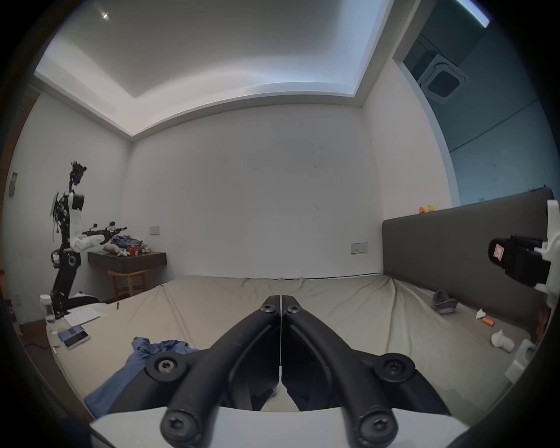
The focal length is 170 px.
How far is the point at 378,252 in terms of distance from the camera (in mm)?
1398

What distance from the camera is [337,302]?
2.842 feet

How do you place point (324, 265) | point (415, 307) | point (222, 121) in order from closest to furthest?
point (415, 307)
point (324, 265)
point (222, 121)

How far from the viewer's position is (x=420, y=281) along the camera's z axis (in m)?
0.81

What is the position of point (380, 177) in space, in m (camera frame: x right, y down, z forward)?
(1.001, -0.473, 1.424)

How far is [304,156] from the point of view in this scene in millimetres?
1518

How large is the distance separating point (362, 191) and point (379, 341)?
52.25 inches

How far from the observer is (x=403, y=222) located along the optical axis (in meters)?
1.03

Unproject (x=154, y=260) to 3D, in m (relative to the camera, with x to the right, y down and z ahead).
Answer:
(-1.294, 0.364, 1.371)

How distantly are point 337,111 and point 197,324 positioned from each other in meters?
2.21

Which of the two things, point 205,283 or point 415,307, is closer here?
point 415,307

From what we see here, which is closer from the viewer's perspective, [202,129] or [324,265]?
[324,265]

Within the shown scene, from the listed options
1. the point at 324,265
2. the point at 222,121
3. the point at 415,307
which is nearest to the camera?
the point at 415,307

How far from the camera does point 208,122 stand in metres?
1.64

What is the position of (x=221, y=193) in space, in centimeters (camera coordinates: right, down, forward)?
(-58.1, -31.2, 155.9)

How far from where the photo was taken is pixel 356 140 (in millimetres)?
1479

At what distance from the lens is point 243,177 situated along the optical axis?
1.55 meters

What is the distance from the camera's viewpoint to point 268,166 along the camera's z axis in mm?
1541

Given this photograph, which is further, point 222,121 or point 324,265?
point 222,121

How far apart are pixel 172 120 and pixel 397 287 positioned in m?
2.97

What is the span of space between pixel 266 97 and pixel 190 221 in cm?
158.0

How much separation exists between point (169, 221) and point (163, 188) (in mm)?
421

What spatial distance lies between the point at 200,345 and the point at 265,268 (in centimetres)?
102.1
